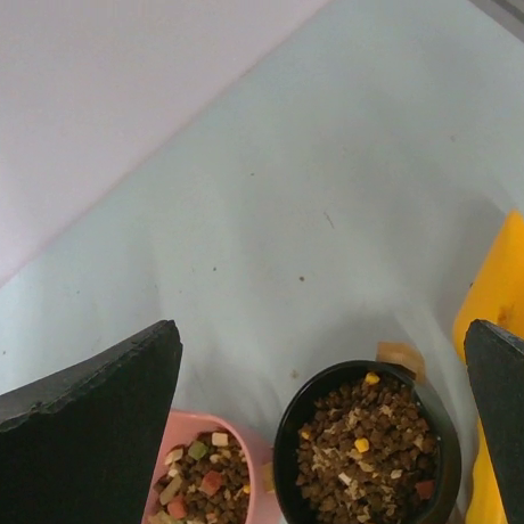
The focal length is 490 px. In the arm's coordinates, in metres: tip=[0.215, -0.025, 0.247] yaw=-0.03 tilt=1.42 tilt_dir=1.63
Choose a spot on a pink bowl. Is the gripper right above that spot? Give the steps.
Pink bowl: pixel (187, 425)
Where the gripper would land: (505, 447)
Offset right in the image ≈ -0.245 m
Offset up in the image ≈ 0.032 m
Image right, in the arm's axes = (cos(yaw), sin(yaw)) = (cos(-0.03), sin(-0.03)) = (1.000, -0.030)
Image up, in the arm's axes = (-sin(yaw), cos(yaw)) = (0.030, 1.000)
Move = offset right × image right + offset up × image up = -0.245 × (1.000, -0.030) + 0.032 × (0.030, 1.000) = (-0.244, 0.039) m
Goal = tip + move = (0.215, -0.025) + (-0.244, 0.039) = (-0.029, 0.014) m
Distance to move = √((-0.244)² + 0.039²) = 0.247 m
Lined up (within 0.02 m)? 0.247 ≥ 0.02, so no
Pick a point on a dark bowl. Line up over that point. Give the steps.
Dark bowl: pixel (425, 523)
Where the gripper would land: (505, 447)
Offset right in the image ≈ -0.044 m
Offset up in the image ≈ -0.046 m
Image right, in the arm's axes = (cos(yaw), sin(yaw)) = (cos(-0.03), sin(-0.03)) = (1.000, -0.030)
Image up, in the arm's axes = (-sin(yaw), cos(yaw)) = (0.030, 1.000)
Move = offset right × image right + offset up × image up = -0.044 × (1.000, -0.030) + (-0.046) × (0.030, 1.000) = (-0.045, -0.045) m
Goal = tip + move = (0.215, -0.025) + (-0.045, -0.045) = (0.170, -0.070) m
Distance to move = √((-0.045)² + (-0.045)²) = 0.064 m
Lined up before the move (within 0.02 m)? 0.064 ≥ 0.02, so no
